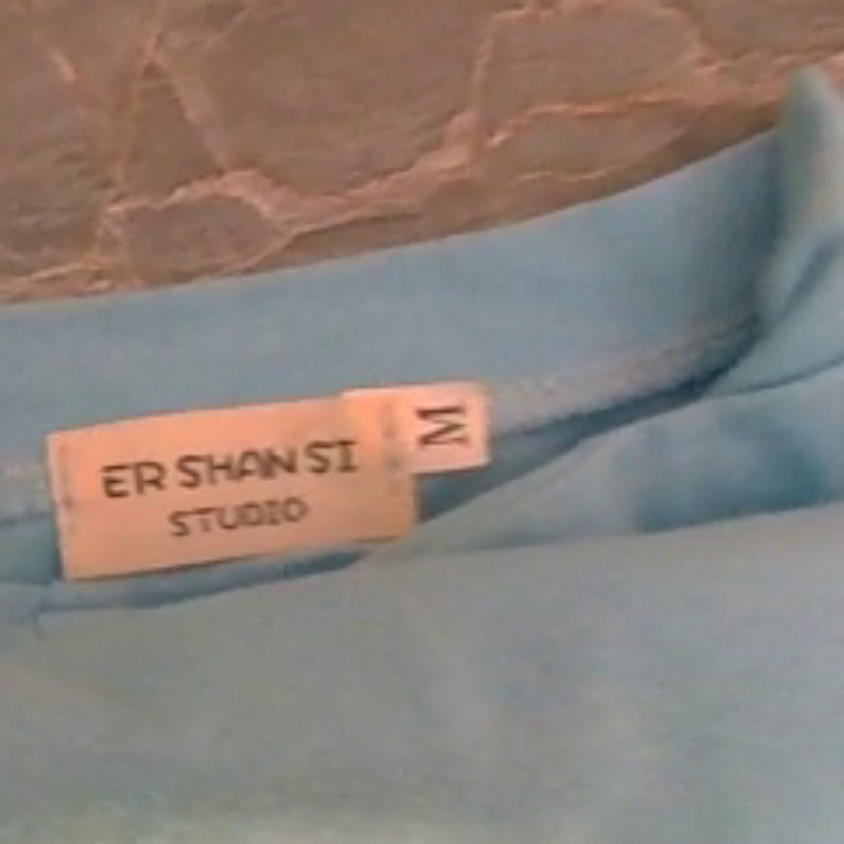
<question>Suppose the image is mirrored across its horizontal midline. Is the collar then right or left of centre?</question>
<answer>Left</answer>
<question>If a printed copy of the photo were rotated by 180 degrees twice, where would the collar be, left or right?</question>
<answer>Left</answer>
